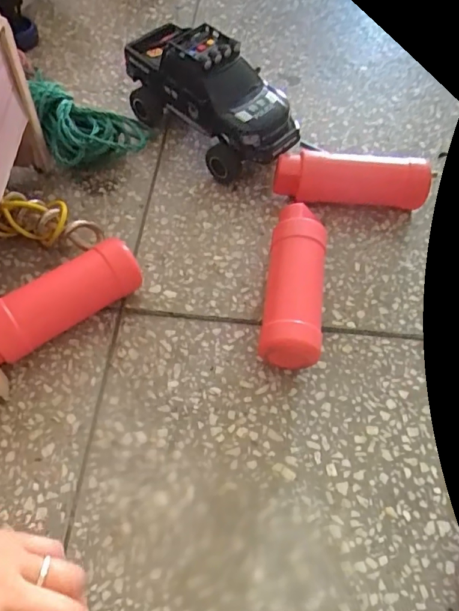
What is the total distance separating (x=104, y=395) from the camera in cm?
42.1

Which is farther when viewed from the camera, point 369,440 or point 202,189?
point 202,189

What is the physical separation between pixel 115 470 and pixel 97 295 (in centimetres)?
15.1

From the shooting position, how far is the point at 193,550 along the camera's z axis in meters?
0.364

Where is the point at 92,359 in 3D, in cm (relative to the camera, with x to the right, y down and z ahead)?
(-12.5, 4.9, 43.9)

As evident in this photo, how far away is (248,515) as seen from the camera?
1.250 ft

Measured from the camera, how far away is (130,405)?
16.49 inches

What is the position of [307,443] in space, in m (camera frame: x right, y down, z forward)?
(0.067, 0.117, 0.410)

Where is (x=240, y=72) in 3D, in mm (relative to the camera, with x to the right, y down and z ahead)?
(11, -248, 513)

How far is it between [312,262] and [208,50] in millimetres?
249

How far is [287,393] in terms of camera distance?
1.413ft

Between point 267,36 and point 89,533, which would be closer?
point 89,533

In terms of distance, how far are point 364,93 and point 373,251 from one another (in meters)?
0.263

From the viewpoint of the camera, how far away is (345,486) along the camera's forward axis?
1.290ft

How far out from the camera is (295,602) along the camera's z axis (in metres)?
0.350

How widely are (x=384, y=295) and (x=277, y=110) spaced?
8.94 inches

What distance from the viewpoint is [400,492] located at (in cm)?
39.2

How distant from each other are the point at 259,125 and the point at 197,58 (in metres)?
0.096

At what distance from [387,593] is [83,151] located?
1.582ft

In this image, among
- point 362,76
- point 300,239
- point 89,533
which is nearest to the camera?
point 89,533

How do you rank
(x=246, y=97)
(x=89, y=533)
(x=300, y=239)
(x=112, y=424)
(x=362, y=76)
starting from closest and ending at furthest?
(x=89, y=533) → (x=112, y=424) → (x=300, y=239) → (x=246, y=97) → (x=362, y=76)

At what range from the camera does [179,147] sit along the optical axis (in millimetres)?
574
